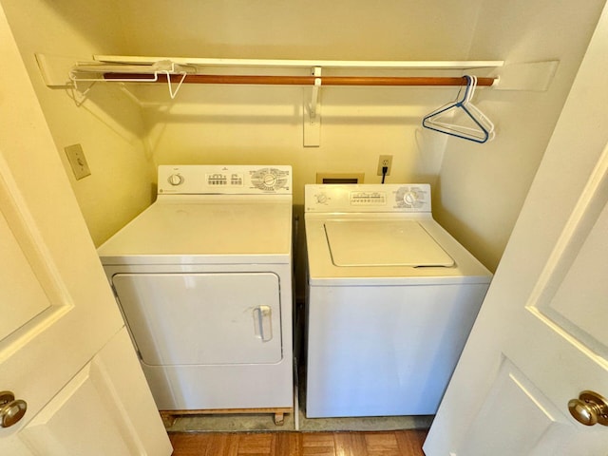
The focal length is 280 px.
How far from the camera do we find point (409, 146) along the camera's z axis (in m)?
1.73

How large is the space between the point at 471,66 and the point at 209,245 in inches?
51.6

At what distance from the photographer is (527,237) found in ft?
2.44

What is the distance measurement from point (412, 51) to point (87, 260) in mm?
1696

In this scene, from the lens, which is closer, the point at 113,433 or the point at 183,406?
the point at 113,433

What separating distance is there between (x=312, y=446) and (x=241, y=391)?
455mm

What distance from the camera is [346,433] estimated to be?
1.50m

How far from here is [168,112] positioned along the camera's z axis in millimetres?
1594

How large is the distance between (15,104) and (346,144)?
144 centimetres

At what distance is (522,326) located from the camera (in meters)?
0.78

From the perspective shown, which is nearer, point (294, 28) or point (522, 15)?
point (522, 15)

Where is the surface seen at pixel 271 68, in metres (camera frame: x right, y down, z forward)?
(-0.17, -0.84, 1.50)

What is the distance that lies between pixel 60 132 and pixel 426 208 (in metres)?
1.71

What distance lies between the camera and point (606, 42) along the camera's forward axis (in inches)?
21.9

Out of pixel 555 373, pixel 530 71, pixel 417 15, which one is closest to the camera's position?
pixel 555 373

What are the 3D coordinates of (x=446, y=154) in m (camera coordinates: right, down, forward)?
(0.86, -0.44, 1.72)

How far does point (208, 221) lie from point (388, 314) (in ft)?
2.92

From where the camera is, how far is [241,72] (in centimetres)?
152

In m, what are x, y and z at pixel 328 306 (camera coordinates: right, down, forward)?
(0.10, 0.31, 1.14)

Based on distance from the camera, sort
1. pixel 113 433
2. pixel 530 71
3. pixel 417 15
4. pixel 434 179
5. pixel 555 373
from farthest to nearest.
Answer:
pixel 434 179 → pixel 417 15 → pixel 530 71 → pixel 113 433 → pixel 555 373

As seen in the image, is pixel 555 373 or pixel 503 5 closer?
pixel 555 373

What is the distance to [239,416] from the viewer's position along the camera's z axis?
5.17ft

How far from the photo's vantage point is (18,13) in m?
0.92
